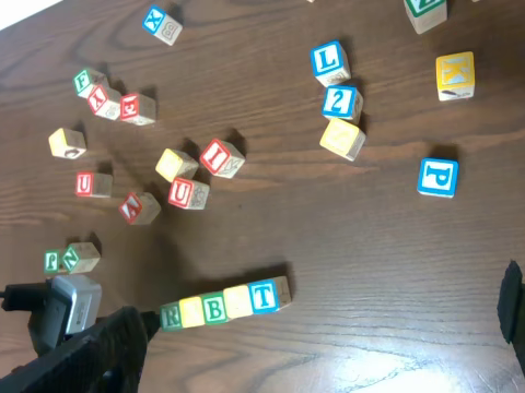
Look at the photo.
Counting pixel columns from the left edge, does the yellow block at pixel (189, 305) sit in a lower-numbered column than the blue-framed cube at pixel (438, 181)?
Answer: Yes
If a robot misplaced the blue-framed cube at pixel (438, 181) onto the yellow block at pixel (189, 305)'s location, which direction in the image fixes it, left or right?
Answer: Right
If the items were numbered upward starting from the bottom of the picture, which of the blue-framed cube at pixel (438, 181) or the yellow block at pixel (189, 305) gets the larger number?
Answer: The blue-framed cube
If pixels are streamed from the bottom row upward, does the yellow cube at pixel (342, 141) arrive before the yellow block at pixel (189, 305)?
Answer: No
